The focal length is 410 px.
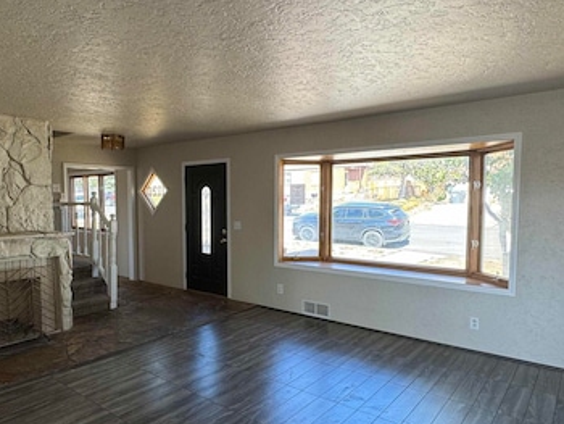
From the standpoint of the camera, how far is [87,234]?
616cm

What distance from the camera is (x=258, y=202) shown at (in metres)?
5.86

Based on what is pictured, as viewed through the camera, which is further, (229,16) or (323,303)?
(323,303)

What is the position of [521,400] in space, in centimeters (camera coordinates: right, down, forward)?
(179, 146, 343)

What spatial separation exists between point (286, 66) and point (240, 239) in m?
3.49

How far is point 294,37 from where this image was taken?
2404mm

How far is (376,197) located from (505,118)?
67.5 inches

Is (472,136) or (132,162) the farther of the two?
(132,162)

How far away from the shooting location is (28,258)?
4189mm

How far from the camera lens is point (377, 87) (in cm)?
367

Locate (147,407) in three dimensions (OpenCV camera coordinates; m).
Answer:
(-1.03, 1.48, 2.94)

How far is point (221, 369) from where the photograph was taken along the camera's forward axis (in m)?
3.69

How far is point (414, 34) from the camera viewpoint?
8.14ft

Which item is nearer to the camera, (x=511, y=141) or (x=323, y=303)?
(x=511, y=141)

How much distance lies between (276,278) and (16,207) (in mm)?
3400

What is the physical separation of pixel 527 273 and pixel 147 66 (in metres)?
3.76

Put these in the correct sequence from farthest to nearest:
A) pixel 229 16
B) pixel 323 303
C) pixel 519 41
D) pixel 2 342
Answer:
1. pixel 323 303
2. pixel 2 342
3. pixel 519 41
4. pixel 229 16

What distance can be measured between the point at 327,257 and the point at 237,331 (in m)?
1.74

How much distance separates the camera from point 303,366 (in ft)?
12.7

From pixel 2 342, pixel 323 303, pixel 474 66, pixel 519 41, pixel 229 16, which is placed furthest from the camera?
pixel 323 303

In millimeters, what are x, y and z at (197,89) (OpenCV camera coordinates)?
(-731, -1013, 3381)

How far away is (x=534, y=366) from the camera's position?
4.09 metres

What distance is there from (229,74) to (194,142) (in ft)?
11.7
